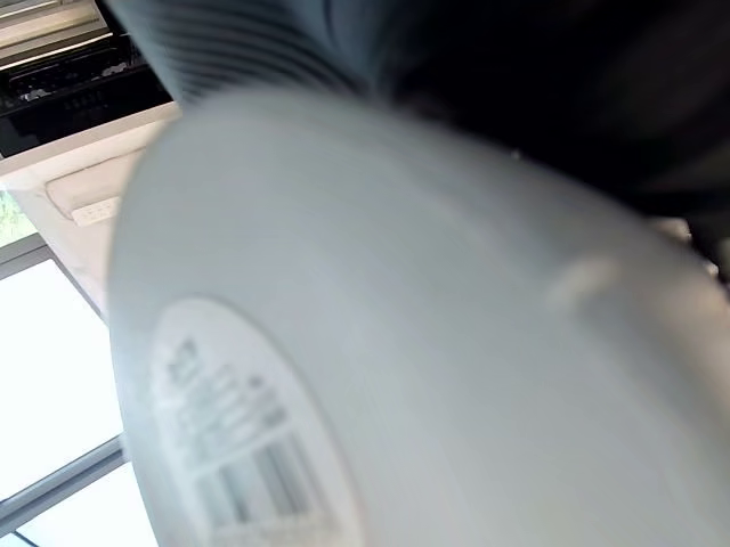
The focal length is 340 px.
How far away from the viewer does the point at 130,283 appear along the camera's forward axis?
10.4 centimetres

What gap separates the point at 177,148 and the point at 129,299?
5.4cm

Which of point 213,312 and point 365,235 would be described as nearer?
point 365,235

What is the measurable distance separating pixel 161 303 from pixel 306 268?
5.8 cm

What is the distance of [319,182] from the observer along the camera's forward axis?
2.51 inches

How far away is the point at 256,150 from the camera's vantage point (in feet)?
0.228

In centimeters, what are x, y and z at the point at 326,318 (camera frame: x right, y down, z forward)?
(-1.0, 0.7, 6.6)

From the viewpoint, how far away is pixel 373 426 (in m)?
0.063

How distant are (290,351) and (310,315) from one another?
0.011m

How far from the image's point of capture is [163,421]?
0.101 m

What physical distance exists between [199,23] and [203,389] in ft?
0.271

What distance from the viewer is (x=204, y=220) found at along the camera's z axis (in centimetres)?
8.1

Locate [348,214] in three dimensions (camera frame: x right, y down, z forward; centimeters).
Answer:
(-0.5, -1.2, 6.2)

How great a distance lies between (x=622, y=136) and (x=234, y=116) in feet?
0.234

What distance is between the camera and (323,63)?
6.5 cm

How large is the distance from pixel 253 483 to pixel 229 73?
9.2 centimetres

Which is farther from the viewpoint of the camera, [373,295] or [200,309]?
[200,309]

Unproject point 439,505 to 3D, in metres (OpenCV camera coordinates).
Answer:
(0.010, 0.037, 0.057)

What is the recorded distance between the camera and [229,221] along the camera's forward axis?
0.251 feet

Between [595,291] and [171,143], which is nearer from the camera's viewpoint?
[595,291]

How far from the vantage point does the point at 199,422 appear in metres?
0.092
